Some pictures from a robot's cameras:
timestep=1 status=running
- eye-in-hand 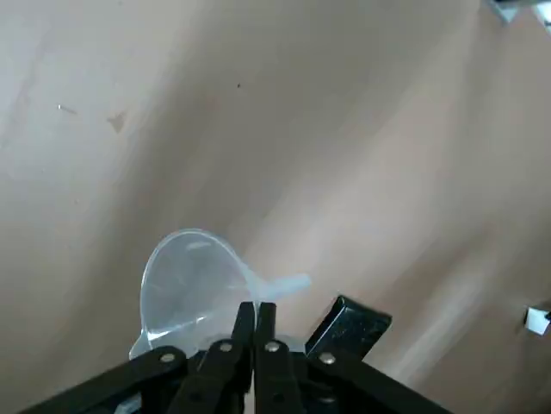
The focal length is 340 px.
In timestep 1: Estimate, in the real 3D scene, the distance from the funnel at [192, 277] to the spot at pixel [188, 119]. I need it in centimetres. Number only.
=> 23.0
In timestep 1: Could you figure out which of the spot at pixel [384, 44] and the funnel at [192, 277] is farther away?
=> spot at pixel [384, 44]
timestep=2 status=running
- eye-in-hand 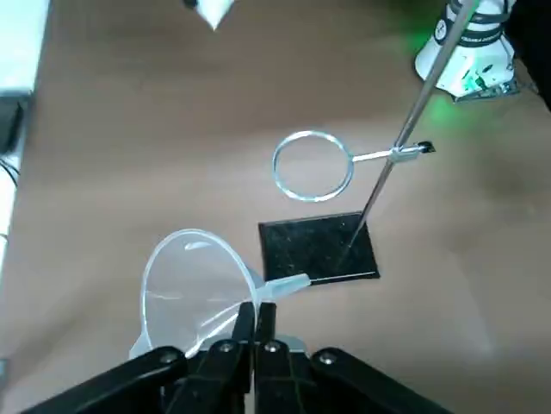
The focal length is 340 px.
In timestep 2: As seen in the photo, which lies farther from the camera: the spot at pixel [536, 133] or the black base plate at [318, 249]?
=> spot at pixel [536, 133]
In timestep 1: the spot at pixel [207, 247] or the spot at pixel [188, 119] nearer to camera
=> spot at pixel [207, 247]
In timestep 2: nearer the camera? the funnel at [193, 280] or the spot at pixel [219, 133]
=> funnel at [193, 280]
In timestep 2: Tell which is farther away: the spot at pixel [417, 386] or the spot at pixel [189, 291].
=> spot at pixel [417, 386]
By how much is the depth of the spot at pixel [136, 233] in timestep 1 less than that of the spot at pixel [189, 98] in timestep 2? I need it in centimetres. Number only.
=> 37.4
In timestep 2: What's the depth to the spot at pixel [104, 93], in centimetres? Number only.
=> 80.4
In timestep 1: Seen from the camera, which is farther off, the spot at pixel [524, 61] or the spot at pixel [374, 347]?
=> spot at pixel [374, 347]
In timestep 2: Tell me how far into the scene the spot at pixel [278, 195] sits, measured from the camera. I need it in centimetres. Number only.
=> 68.0
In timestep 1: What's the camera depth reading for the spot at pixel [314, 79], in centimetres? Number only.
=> 40.6
